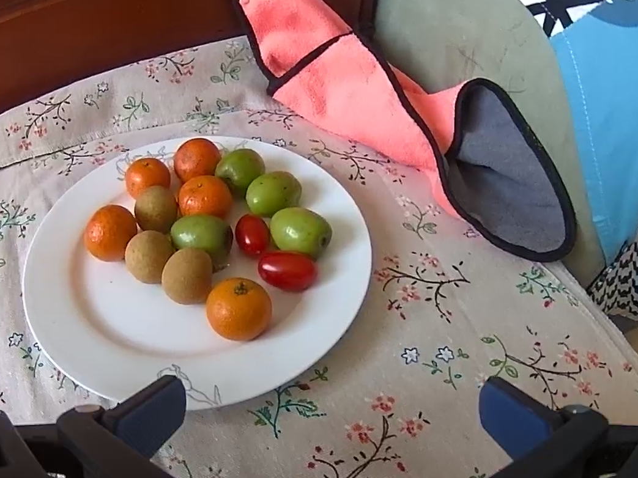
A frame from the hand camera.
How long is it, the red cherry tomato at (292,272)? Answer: 3.1 cm.
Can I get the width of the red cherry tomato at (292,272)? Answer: 2.0 cm.
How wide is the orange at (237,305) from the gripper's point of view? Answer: 3.2 cm.
